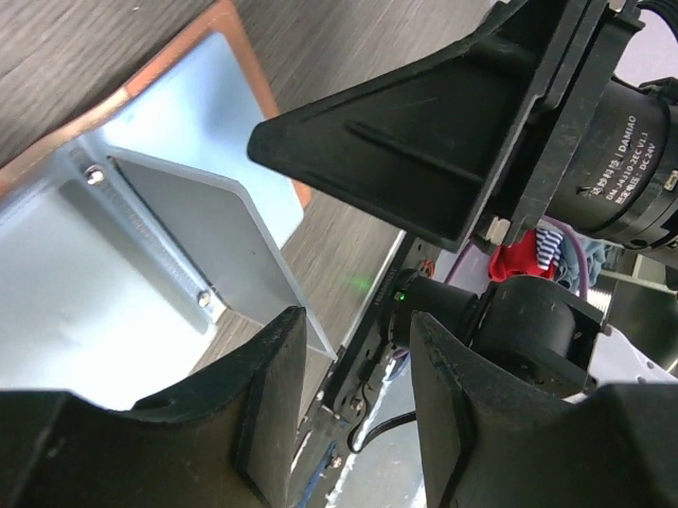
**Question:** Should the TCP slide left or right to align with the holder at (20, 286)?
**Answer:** left

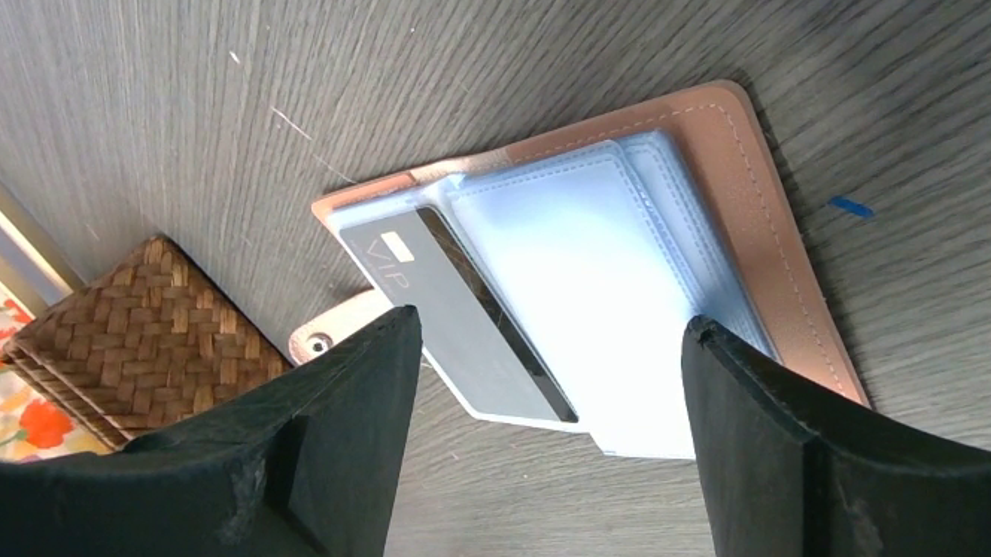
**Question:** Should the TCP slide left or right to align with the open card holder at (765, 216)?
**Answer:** right

